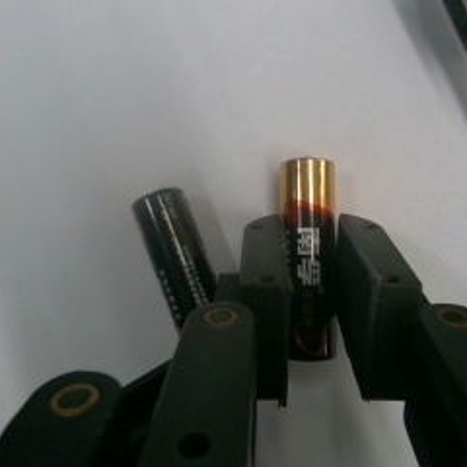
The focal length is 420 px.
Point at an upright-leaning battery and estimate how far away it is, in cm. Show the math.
Pixel: (162, 215)
Endpoints: (152, 265), (203, 246)
Apparent size = sqrt((203 - 152)**2 + (265 - 246)**2) = 54 px
Actual size ~ 1.3 cm
Distance = focal length * actual size / apparent size = 420 * 1.3 / 54 = 10.1 cm
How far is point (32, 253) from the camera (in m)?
0.120
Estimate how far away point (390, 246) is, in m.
0.083
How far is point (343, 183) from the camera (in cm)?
11.7
